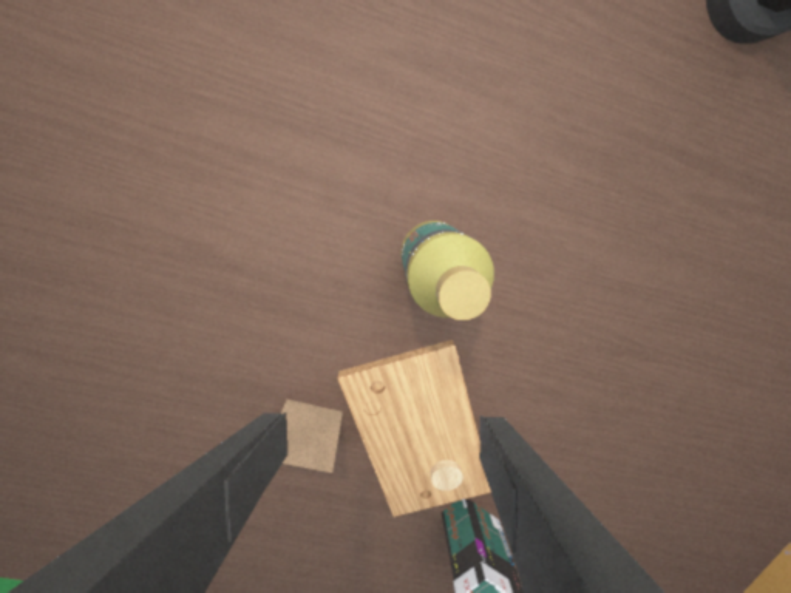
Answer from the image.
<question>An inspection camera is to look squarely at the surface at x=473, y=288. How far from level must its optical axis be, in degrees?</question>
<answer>90</answer>
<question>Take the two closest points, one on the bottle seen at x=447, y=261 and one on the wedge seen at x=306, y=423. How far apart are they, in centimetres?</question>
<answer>17.1</answer>
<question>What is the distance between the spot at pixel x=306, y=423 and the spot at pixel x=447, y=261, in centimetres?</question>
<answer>23.1</answer>
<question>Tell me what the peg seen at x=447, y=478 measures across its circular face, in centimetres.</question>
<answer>3.5</answer>
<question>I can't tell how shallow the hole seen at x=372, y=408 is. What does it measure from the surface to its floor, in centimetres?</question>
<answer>0.3</answer>
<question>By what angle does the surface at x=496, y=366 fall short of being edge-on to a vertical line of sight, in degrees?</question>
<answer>90</answer>
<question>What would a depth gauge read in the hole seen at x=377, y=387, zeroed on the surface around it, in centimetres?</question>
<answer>0.9</answer>
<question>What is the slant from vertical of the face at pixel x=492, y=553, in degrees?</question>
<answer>0</answer>
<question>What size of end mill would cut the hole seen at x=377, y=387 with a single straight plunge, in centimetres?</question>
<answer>1.6</answer>
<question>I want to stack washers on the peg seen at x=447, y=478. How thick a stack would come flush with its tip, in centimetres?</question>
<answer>0.9</answer>
